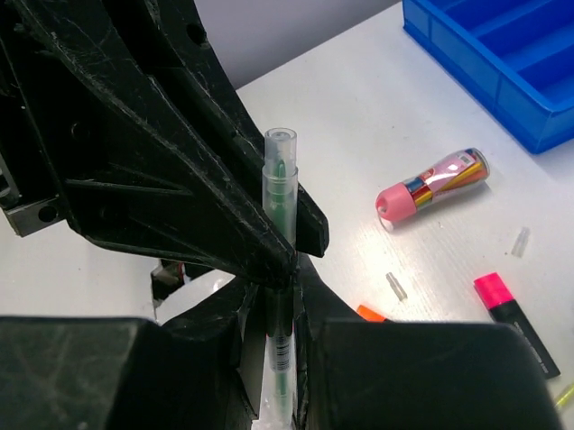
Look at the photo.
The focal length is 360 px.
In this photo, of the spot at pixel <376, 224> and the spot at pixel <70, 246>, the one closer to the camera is the spot at pixel <376, 224>.
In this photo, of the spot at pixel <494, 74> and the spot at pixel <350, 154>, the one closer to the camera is the spot at pixel <494, 74>.
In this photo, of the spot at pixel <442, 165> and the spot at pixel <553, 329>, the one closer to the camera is the spot at pixel <553, 329>.
